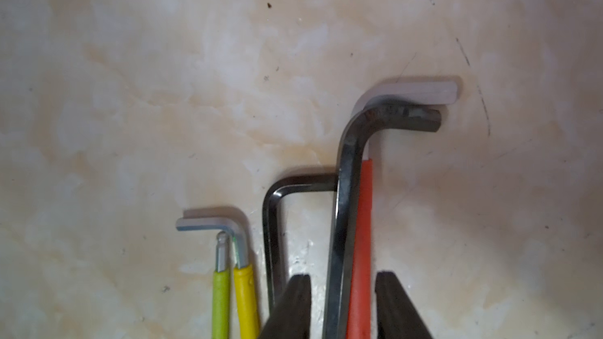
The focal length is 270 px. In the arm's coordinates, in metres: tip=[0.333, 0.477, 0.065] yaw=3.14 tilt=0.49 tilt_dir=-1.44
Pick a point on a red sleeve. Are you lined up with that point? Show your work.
Red sleeve: pixel (360, 258)
Spot straight below the gripper: (353, 259)
Error right in the picture ≈ 0.003 m
Error up in the picture ≈ -0.001 m
Picture right, in the arm's axes = (cos(yaw), sin(yaw)) = (cos(3.14), sin(3.14)) = (-1.000, 0.002)
Picture up, in the arm's axes = (-sin(yaw), cos(yaw)) = (-0.002, -1.000)
Move = error right · picture right + error up · picture up = 0.003 · (-1.000, 0.002) + (-0.001) · (-0.002, -1.000) = (-0.003, 0.001) m
Target = tip + move = (0.333, 0.477) + (-0.003, 0.001) = (0.330, 0.478) m
Length of the move = √((-0.003)² + 0.001²) = 0.003 m
Lined up (within 0.02 m)? 0.003 < 0.02, so yes
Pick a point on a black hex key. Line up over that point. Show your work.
Black hex key: pixel (345, 195)
Spot straight below the gripper: (353, 259)
Error right in the picture ≈ -0.004 m
Error up in the picture ≈ 0.028 m
Picture right, in the arm's axes = (cos(yaw), sin(yaw)) = (cos(3.14), sin(3.14)) = (-1.000, 0.002)
Picture up, in the arm's axes = (-sin(yaw), cos(yaw)) = (-0.002, -1.000)
Move = error right · picture right + error up · picture up = -0.004 · (-1.000, 0.002) + 0.028 · (-0.002, -1.000) = (0.004, -0.028) m
Target = tip + move = (0.333, 0.477) + (0.004, -0.028) = (0.337, 0.449) m
Length of the move = √(0.004² + (-0.028)²) = 0.028 m
Lined up already (within 0.02 m)? 0.028 ≥ 0.02, so no
